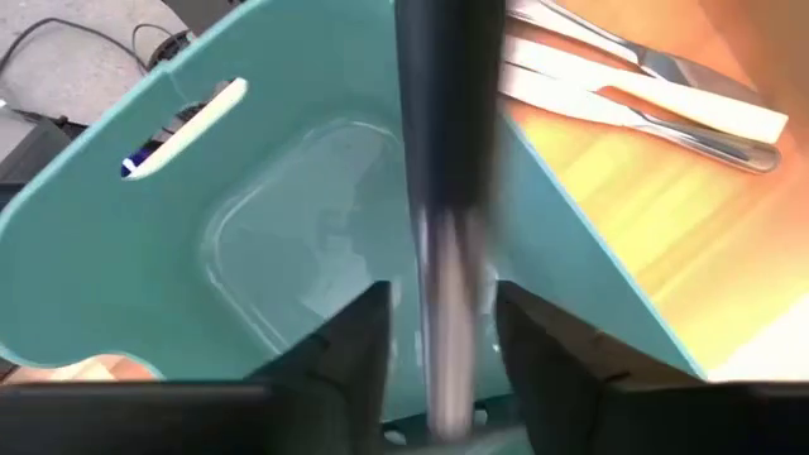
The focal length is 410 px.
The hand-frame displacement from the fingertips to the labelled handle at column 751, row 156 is 21.1 centimetres to the right, 1.2 centimetres up and 16.6 centimetres forward.
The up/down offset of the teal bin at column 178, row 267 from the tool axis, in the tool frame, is 4.0 centimetres down.
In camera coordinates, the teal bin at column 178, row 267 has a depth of 22.5 centimetres.
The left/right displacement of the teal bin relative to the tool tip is 13.7 centimetres to the left.
